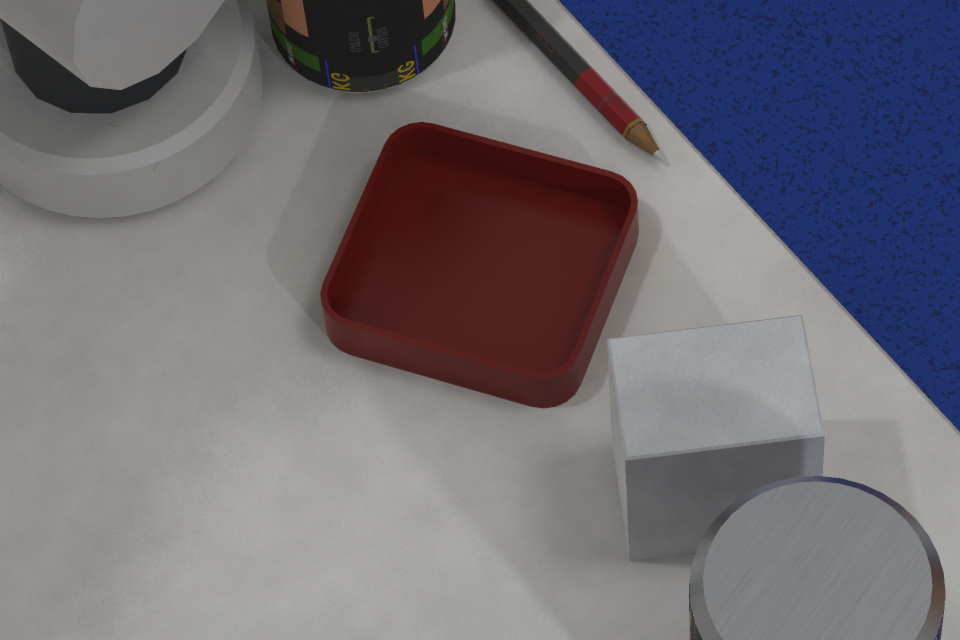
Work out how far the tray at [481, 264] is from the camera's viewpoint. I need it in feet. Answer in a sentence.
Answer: That's 4.0 feet.
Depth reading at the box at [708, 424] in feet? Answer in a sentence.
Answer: Its depth is about 3.7 feet.
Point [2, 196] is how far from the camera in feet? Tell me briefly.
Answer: 4.1 feet, roughly.
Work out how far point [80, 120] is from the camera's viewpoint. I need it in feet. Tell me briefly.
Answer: About 4.0 feet.
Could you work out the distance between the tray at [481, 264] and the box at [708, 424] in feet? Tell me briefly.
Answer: 0.5 feet
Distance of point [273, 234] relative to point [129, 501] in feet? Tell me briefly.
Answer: Roughly 0.4 feet.
